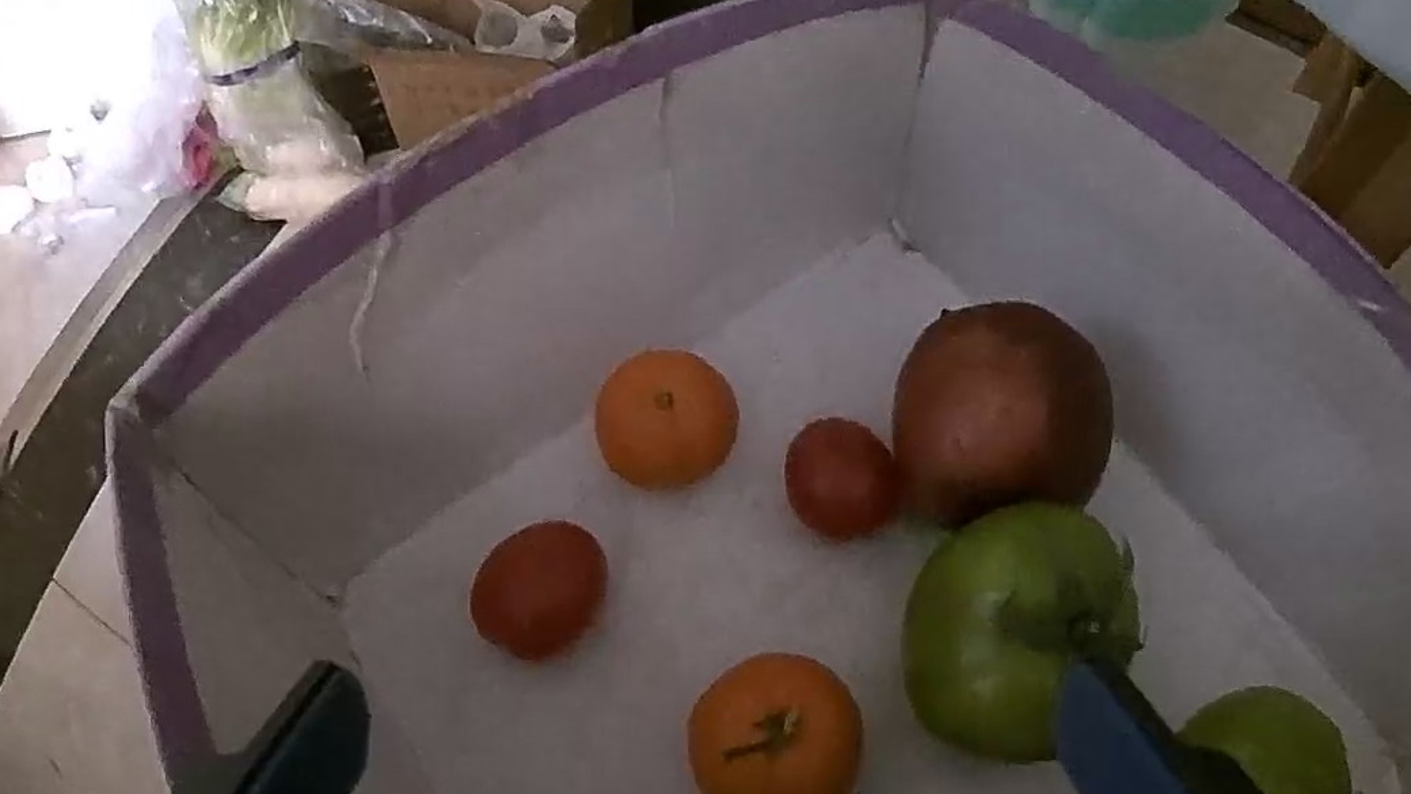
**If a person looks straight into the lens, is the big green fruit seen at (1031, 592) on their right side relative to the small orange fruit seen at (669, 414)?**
No

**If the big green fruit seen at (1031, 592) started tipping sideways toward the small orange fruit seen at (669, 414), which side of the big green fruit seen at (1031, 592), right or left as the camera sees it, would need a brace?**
Left

